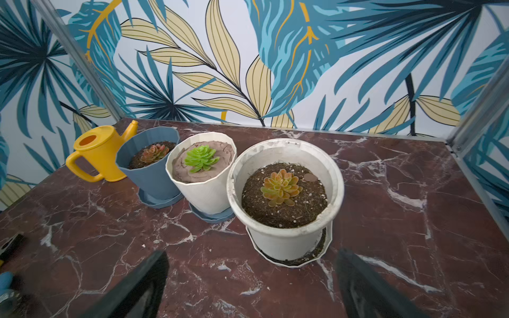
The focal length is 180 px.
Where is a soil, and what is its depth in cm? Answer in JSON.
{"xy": [281, 216], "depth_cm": 27.0}
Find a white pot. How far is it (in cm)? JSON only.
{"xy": [205, 194], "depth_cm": 32.1}
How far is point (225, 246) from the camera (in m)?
0.349
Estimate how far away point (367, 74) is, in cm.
45.3
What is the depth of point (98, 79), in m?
0.709
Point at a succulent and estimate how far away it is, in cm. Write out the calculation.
Position in the image: (280, 188)
Edges: (264, 181), (294, 196)
Size in pixels = √((294 − 264)² + (196 − 181)²) = 34 px
Real size ≈ 5.3 cm
Distance = focal length × real size ÷ size in pixels = 180 × 5.3 ÷ 34 = 28.1 cm
